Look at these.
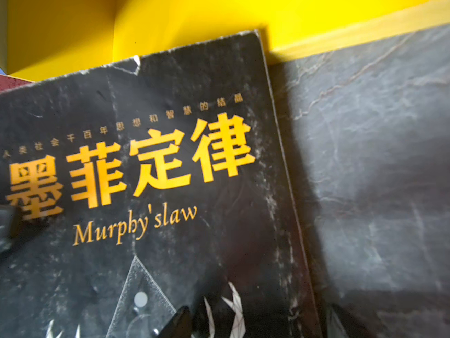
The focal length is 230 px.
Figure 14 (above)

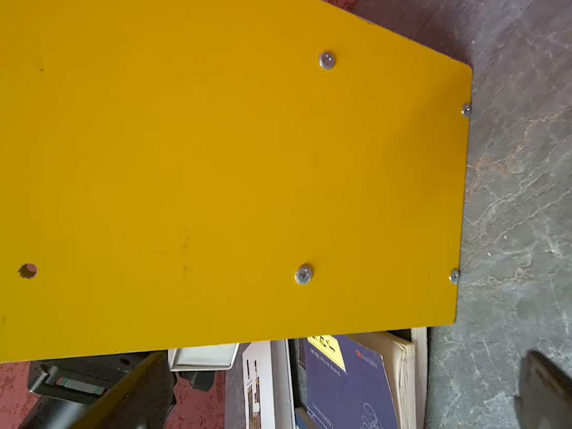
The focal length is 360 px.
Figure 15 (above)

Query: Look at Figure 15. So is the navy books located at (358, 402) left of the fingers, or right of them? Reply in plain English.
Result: The navy books located at (358, 402) lies to the gripper's right.
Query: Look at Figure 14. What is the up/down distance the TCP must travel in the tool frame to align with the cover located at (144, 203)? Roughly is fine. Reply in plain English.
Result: Seen from the wrist camera, the cover located at (144, 203) sits off the gripper axis vertically, at 3cm up.
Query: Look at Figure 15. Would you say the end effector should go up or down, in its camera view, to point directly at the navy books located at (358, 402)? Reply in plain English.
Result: The gripper, to aim squarely at the navy books located at (358, 402), must move in the image down.
